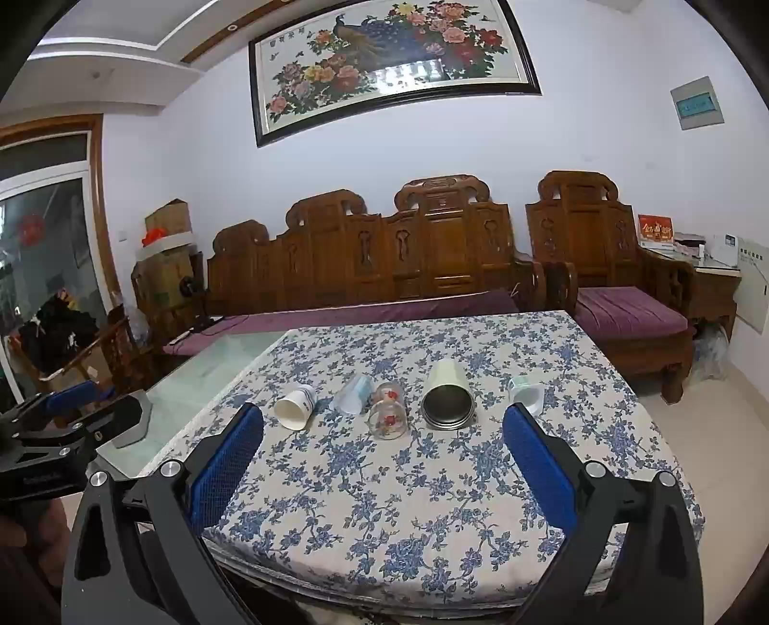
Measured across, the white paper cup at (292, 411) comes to 6.3 centimetres.
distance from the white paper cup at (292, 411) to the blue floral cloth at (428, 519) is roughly 32.4 centimetres
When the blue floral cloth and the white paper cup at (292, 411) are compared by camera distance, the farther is the white paper cup.
